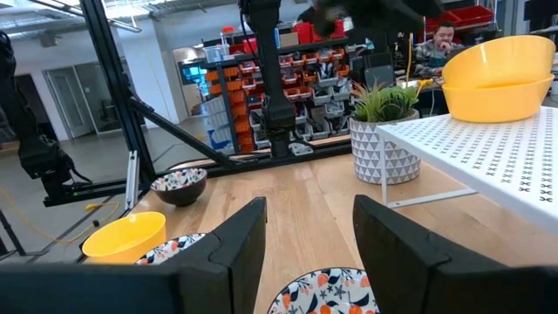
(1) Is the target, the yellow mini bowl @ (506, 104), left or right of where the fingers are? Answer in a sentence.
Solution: The yellow mini bowl @ (506, 104) lies to the gripper's right.
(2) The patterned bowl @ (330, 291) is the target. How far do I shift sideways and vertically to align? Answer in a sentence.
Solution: For the TCP to aim directly at the patterned bowl @ (330, 291), the required in-plane correction is 35 millimetres to the right and 155 millimetres down.
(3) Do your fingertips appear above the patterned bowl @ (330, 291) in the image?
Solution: Yes.
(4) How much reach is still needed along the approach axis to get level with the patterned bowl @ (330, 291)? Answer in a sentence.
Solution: To be level with the patterned bowl @ (330, 291), the gripper must still advance 110 millimetres.
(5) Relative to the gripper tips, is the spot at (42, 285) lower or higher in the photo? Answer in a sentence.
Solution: In the photo, the spot at (42, 285) appears lower than the gripper tips.
